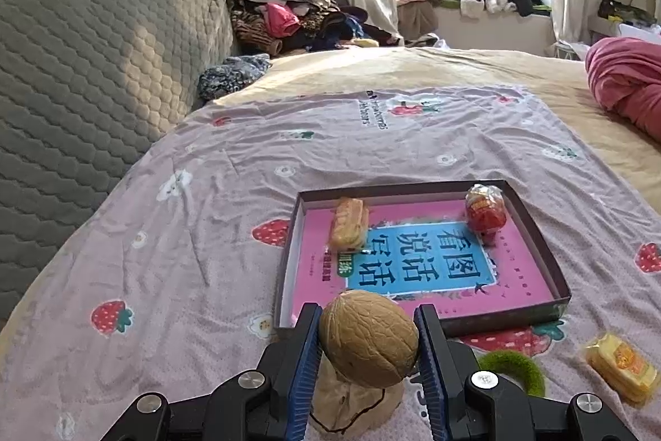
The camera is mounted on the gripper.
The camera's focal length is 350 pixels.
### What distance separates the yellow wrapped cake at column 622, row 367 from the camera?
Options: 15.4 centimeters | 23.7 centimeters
23.7 centimeters

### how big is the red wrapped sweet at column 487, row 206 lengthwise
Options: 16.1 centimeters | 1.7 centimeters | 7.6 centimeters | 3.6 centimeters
7.6 centimeters

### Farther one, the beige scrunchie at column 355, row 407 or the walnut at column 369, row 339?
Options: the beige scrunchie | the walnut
the beige scrunchie

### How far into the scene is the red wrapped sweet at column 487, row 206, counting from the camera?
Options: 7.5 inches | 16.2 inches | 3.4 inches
16.2 inches

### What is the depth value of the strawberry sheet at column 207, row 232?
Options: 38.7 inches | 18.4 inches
18.4 inches

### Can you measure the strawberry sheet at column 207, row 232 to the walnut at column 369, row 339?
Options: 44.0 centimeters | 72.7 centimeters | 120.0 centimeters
44.0 centimeters

